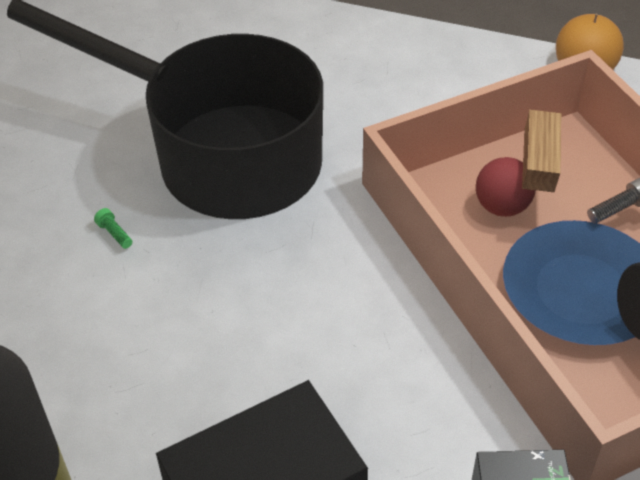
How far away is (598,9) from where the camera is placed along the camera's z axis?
8.998 feet

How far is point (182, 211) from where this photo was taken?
3.389ft

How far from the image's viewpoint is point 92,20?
48.76 inches

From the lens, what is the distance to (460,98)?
102.4cm

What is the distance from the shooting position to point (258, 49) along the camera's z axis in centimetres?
107.2

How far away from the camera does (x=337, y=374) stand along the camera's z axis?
904mm

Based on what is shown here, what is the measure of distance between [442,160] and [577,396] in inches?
13.58

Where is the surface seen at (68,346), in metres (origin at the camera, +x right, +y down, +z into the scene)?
(-0.221, 0.093, 0.927)

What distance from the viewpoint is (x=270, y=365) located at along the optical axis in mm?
911

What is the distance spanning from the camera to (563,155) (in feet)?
3.520

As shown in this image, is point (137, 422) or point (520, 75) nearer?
point (137, 422)

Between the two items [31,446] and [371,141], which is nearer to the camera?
[31,446]

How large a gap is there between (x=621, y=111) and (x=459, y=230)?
0.675ft

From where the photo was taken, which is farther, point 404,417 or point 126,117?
point 126,117

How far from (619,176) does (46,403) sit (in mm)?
588

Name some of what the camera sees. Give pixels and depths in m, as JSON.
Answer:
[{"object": "bolt", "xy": [616, 203], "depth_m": 0.982}, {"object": "block", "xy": [542, 151], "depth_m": 0.963}]

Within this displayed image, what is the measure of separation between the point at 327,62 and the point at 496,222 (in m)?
0.295

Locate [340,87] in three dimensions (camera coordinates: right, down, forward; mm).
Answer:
(22, -166, 1152)
